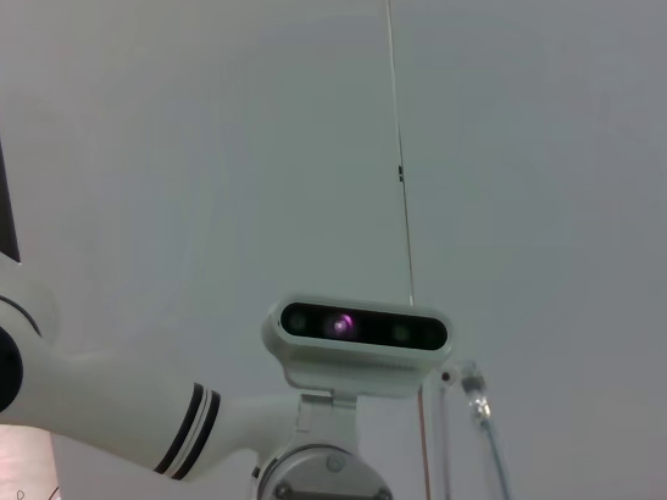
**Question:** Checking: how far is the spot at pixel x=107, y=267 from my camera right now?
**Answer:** 78cm

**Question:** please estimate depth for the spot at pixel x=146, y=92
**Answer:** 75cm

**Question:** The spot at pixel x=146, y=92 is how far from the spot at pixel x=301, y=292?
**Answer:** 25cm

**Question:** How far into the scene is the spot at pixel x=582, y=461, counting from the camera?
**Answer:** 77cm

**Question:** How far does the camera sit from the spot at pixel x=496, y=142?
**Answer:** 72cm

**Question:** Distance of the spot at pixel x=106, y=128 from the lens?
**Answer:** 76cm

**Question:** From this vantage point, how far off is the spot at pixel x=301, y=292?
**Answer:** 76cm

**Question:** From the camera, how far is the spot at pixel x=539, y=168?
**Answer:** 73cm

